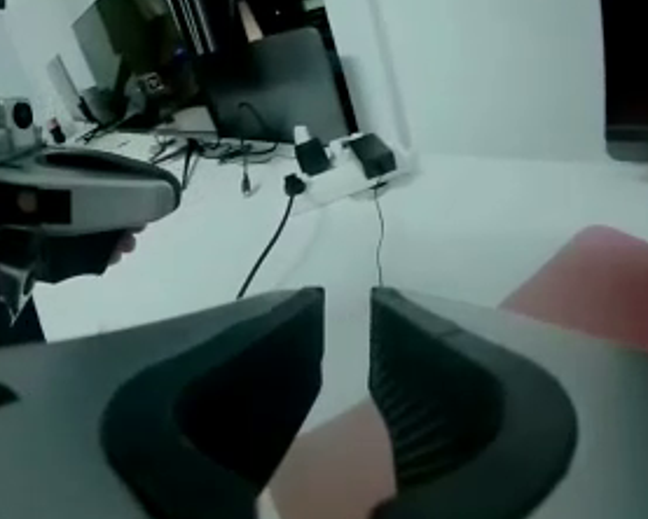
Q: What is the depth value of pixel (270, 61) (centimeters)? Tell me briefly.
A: 63.0 cm from the camera.
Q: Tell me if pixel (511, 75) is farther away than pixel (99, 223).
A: Yes.
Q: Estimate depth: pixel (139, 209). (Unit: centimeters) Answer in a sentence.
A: Pixel (139, 209) sits about 19.2 cm away.
